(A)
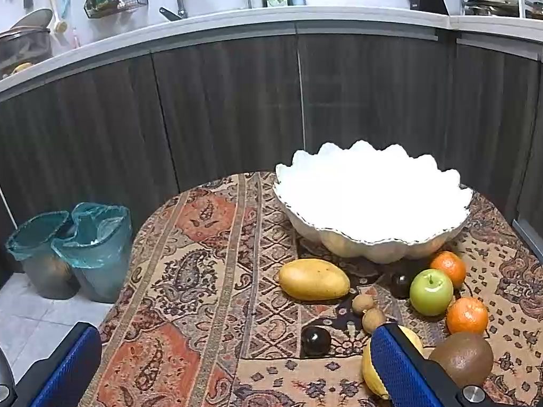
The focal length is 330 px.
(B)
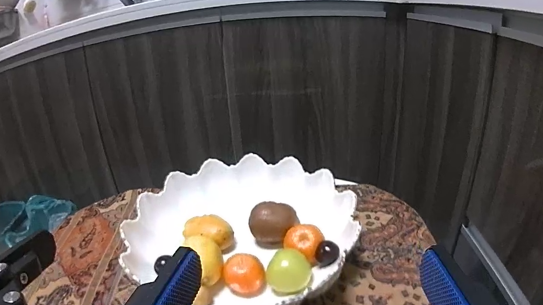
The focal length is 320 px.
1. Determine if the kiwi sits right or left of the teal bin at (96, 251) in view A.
Right.
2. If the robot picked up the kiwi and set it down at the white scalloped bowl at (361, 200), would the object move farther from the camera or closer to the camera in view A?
Farther.
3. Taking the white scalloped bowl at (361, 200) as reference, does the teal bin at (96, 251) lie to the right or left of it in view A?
Left.
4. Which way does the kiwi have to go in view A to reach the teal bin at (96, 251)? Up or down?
Up.
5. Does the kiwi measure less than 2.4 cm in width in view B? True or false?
False.
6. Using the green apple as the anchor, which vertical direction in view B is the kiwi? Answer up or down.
Up.
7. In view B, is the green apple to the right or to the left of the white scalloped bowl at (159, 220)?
Right.
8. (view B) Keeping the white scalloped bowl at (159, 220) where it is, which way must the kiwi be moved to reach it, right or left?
Left.
